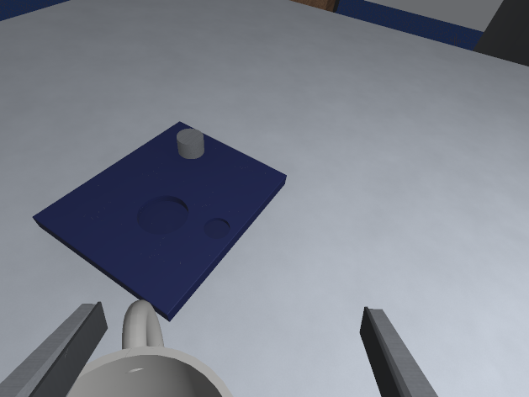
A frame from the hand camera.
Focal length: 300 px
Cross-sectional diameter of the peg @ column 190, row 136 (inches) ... 1.1
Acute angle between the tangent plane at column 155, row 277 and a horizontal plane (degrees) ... 0
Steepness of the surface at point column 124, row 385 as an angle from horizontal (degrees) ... 90
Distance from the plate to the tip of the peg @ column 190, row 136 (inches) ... 0.8
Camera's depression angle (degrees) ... 48
